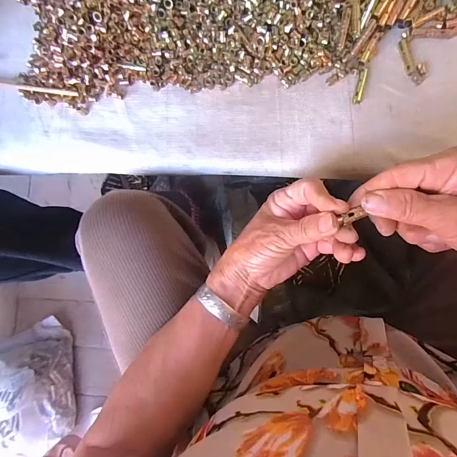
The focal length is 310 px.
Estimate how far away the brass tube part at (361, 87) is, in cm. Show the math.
Edges: (364, 67), (356, 104)
Physical span ≈ 4.2 cm
Apparent span = √((364 - 356)² + (104 - 67)²) = 38 px
Depth = focal length × physical span / apparent span = 310 × 4.2 / 38 = 34.3 cm
